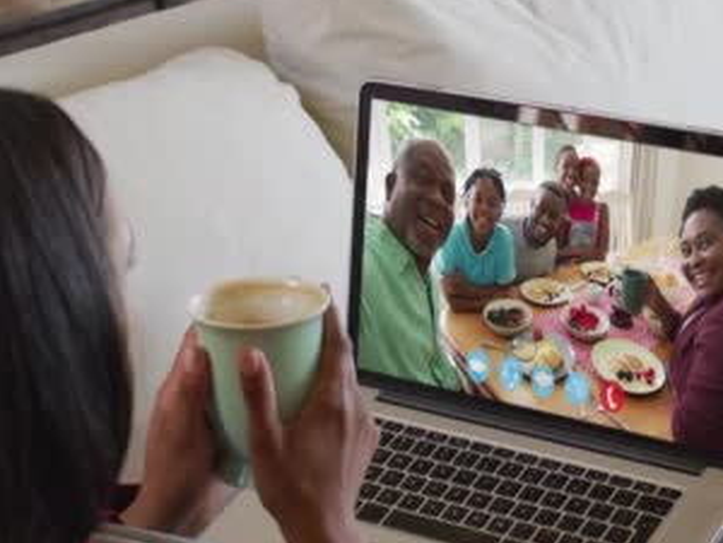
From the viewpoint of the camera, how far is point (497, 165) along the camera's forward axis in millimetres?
1336

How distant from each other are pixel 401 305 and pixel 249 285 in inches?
14.4

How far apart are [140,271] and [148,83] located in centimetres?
23

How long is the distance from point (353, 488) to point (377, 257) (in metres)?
0.41

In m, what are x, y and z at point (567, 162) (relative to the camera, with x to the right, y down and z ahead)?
(0.15, -0.08, 1.31)

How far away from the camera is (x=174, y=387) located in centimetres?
104

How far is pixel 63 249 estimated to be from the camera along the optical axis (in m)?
0.82

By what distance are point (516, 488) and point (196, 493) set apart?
306mm

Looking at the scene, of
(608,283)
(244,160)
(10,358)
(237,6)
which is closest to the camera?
(10,358)

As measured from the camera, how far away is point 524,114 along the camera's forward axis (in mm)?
1325

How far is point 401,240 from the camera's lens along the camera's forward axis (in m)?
1.38

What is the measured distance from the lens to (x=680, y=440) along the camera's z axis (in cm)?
131

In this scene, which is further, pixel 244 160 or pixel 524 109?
pixel 244 160

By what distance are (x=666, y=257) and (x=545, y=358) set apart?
0.12 m

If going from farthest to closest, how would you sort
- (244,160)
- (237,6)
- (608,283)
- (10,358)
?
1. (237,6)
2. (244,160)
3. (608,283)
4. (10,358)

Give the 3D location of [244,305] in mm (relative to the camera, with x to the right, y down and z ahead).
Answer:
(-64, 18, 1022)

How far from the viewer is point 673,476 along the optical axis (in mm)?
1297

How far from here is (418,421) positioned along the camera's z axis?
1.38 m

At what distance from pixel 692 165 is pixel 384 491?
310 mm

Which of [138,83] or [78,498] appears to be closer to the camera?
[78,498]

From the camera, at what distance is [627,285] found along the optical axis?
1.31 m

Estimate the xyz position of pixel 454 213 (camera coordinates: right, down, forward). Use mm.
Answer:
(67, -42, 1355)

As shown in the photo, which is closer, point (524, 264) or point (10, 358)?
point (10, 358)
